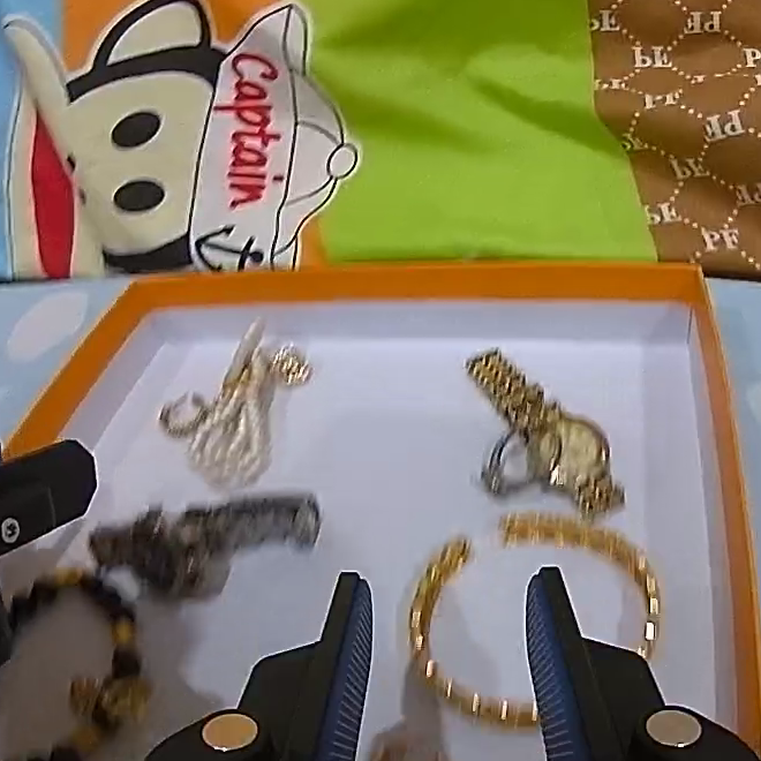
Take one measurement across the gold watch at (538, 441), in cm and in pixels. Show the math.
Physical size ≈ 3.2 cm
Endpoints: (498, 496), (563, 408)
Apparent size = sqrt((563 - 498)^2 + (496 - 408)^2) = 109 px
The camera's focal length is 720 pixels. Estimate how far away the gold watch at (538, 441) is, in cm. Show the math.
Depth = focal length * physical size / apparent size = 720 * 3.2 / 109 = 21.1 cm
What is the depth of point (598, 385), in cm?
21.9
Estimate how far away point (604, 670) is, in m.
0.090
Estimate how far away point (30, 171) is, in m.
0.345
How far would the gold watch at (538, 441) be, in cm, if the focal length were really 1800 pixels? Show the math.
Depth = focal length * physical size / apparent size = 1800 * 3.2 / 109 = 52.8 cm
